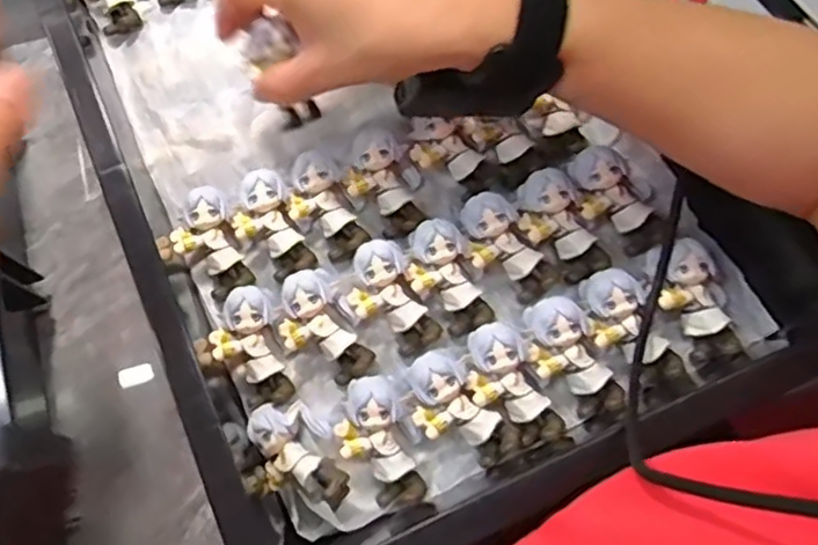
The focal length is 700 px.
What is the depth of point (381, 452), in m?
0.344
